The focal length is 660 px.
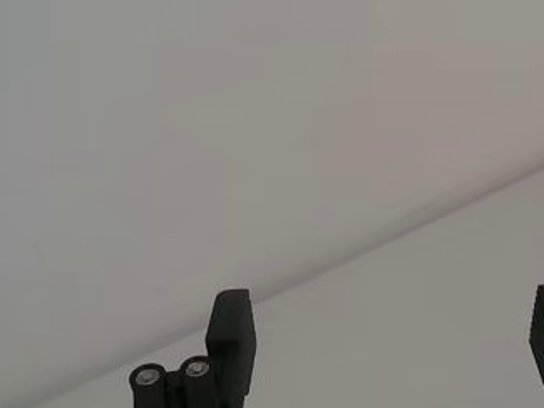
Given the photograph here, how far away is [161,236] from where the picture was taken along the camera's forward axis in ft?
1.18

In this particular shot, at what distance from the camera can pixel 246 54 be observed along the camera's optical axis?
0.34 meters

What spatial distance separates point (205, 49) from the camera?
333 millimetres

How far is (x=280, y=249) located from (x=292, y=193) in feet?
0.12

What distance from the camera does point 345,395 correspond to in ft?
1.02

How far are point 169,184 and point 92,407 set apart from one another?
4.59 inches

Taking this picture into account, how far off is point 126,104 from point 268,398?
6.15 inches

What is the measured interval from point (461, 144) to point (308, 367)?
19.3 centimetres

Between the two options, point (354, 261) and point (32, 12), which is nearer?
point (32, 12)

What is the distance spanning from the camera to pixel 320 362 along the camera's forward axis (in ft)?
1.09

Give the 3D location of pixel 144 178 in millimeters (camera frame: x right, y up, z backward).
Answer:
(-62, 13, -344)

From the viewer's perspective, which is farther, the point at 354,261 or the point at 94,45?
the point at 354,261

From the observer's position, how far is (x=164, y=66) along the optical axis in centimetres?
32.7

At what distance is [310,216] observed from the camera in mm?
399

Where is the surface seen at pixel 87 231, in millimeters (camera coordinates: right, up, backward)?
(-89, -14, -341)

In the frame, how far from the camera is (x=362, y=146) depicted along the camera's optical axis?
401mm

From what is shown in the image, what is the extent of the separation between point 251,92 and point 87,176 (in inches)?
3.64

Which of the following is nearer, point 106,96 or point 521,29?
point 106,96

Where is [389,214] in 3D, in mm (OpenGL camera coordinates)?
(77, -7, -426)

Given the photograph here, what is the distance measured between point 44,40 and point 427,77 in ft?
0.72

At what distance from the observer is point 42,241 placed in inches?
13.15
